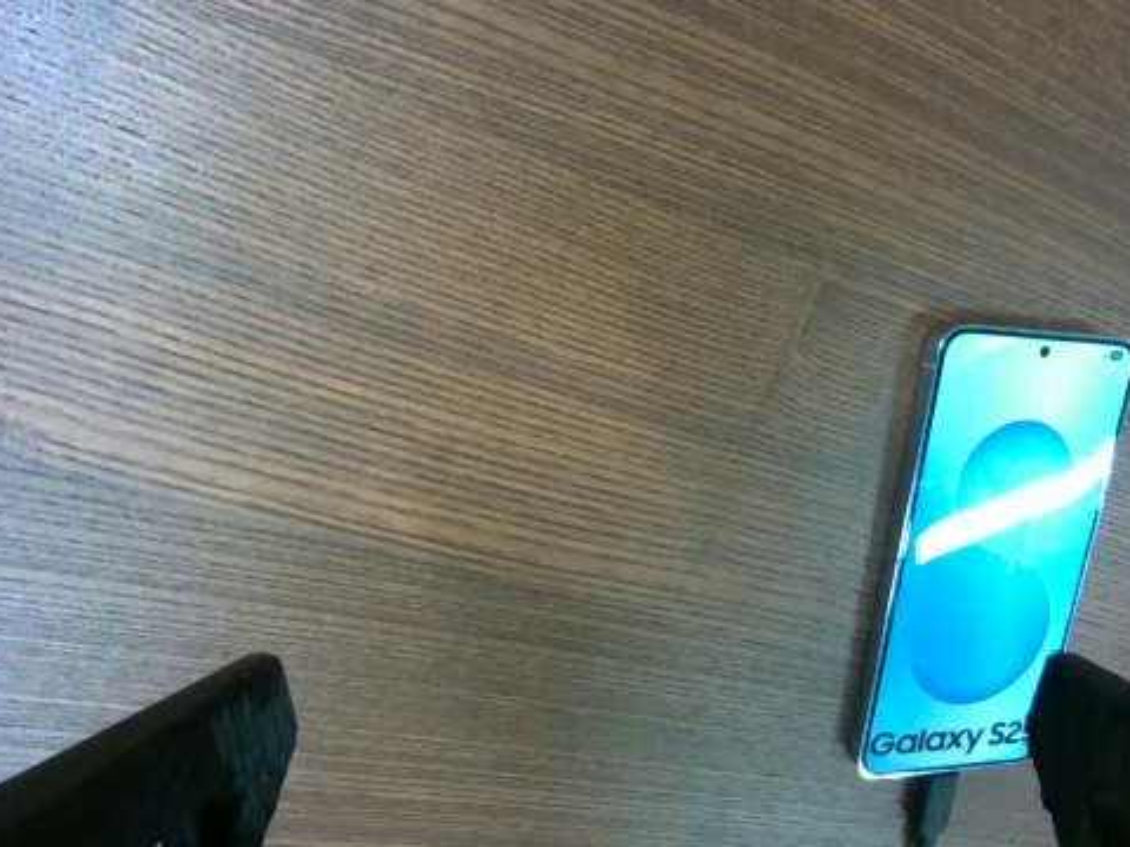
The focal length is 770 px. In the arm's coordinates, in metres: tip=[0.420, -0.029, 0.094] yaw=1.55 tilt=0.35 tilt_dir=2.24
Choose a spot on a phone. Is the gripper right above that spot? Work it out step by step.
Phone: pixel (992, 532)
Spot straight below the gripper: (550, 461)
Offset right in the picture ≈ 0.132 m
Offset up in the picture ≈ -0.029 m
Picture right, in the arm's axes = (cos(yaw), sin(yaw)) = (cos(1.55), sin(1.55)) = (0.021, 1.000)
Picture up, in the arm's axes = (-sin(yaw), cos(yaw)) = (-1.000, 0.021)
Move = offset right × picture right + offset up × picture up = 0.132 × (0.021, 1.000) + (-0.029) × (-1.000, 0.021) = (0.032, 0.131) m
New position = tip + move = (0.420, -0.029) + (0.032, 0.131) = (0.452, 0.102) m
Distance to move = √(0.032² + 0.131²) = 0.135 m
Lined up (within 0.02 m)? 0.135 ≥ 0.02, so no
